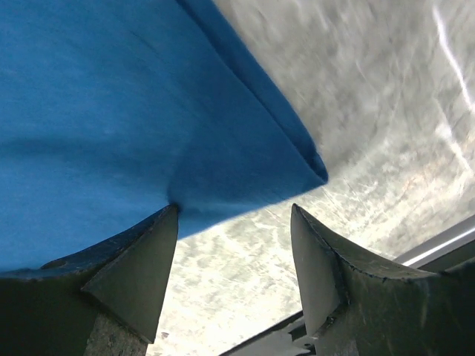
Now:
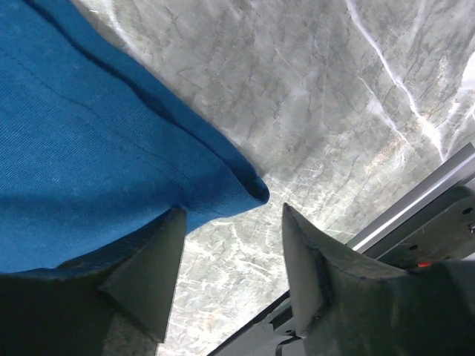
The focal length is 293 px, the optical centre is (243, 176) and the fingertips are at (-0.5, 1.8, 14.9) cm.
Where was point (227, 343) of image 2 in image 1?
[242, 346]
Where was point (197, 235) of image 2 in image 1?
[238, 234]
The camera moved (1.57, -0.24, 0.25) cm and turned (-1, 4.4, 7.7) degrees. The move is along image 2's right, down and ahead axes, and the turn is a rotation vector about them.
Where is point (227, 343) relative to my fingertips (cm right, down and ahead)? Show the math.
Same point in image 1: (242, 346)
Lens distortion: small
Without the rotation = (242, 346) rotated by (1, -4.4, -7.7) degrees = (242, 339)
Disparity in x = 242 - 227 = 15 px
Pixels from centre = 242 - 243 = -1 px
Depth = (focal length * move right - pixels from centre * move ahead) / disparity = (293 * 1.57 - (-1) * 0.25) / 15 = (460.01 - (-0.25)) / 15 = 460.26 / 15 = 30.7 cm
Right of the camera: about -1.7 cm
Down from the camera: about 17.7 cm
Offset = (right, down, depth) - fingertips = (-1.7, 17.7, 30.7) - (-0.5, 1.8, 14.9) = (-1.2, 15.9, 15.8) cm
Between the fingers? no
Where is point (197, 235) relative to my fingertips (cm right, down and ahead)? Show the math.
Same point in image 1: (238, 234)
Lens distortion: small
Without the rotation = (238, 234) rotated by (1, -4.4, -7.7) degrees = (223, 231)
Disparity in x = 223 - 197 = 26 px
Pixels from centre = 223 - 243 = -20 px
Depth = (focal length * move right - pixels from centre * move ahead) / disparity = (293 * 1.57 - (-20) * 0.25) / 26 = (460.01 - (-5)) / 26 = 465.01 / 26 = 17.9 cm
Right of the camera = (x - centre x) * depth / focal length = (197 - 243) * 17.9 / 293 = -2.8 cm
Down from the camera = (y - centre y) * depth / focal length = (235 - 176) * 17.9 / 293 = 3.6 cm
Offset = (right, down, depth) - fingertips = (-2.8, 3.6, 17.9) - (-0.5, 1.8, 14.9) = (-2.3, 1.8, 3.0) cm
Between the fingers? no
